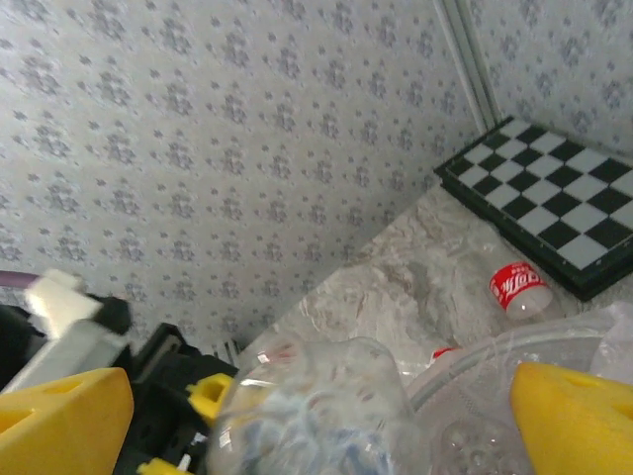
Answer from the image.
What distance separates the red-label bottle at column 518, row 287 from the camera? About 48.9 cm.
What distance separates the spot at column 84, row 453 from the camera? About 7.7 cm.
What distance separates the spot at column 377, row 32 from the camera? About 65.6 cm.
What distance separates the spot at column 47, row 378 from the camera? About 13.6 cm.
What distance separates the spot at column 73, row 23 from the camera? About 49.6 cm.
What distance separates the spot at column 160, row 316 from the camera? About 73.8 cm.
